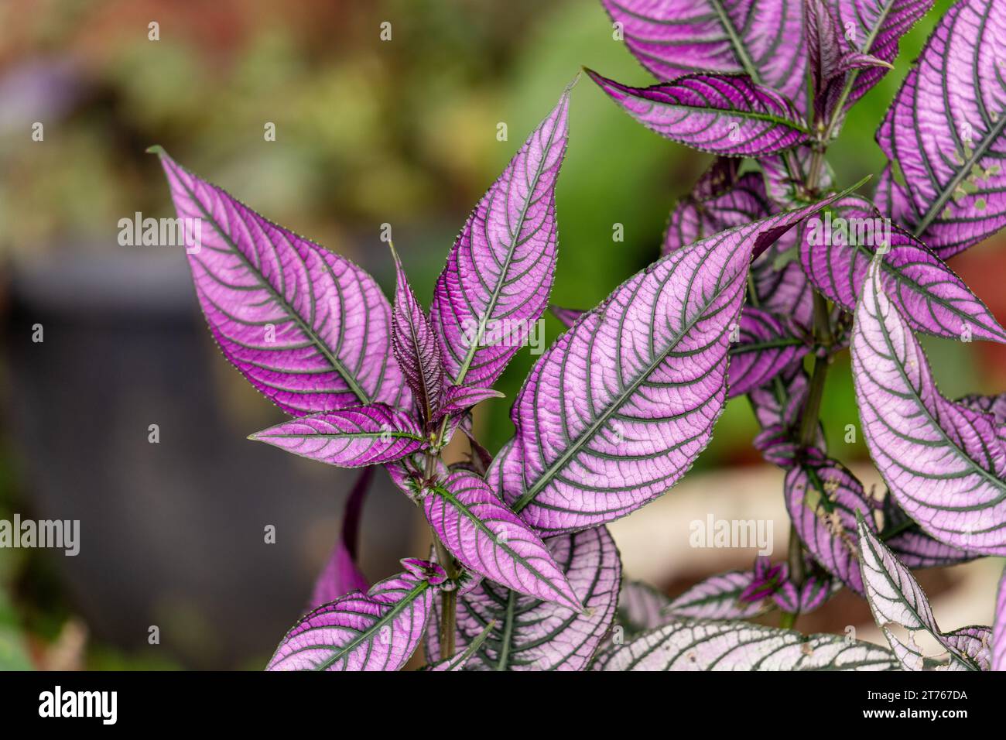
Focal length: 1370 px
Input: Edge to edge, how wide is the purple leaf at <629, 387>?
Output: 0.066 meters wide.
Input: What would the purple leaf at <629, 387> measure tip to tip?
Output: It's 0.160 meters long.
